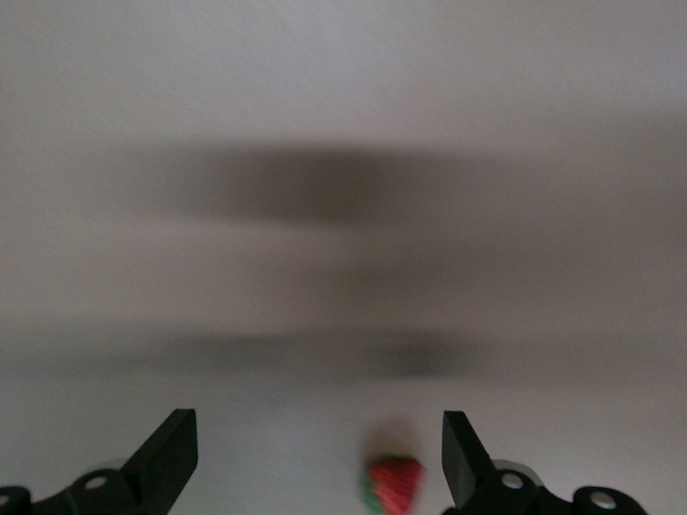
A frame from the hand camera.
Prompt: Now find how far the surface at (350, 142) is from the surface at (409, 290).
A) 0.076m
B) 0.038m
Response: A

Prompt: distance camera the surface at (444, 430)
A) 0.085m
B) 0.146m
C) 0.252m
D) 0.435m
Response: B

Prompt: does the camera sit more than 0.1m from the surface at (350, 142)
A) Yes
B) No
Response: A

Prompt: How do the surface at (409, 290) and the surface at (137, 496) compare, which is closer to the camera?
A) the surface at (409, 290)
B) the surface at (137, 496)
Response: B

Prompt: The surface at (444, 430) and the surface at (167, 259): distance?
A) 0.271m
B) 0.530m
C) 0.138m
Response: C

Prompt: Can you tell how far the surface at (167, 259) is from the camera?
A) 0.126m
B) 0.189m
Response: B

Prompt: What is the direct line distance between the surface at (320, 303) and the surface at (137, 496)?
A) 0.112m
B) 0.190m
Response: A

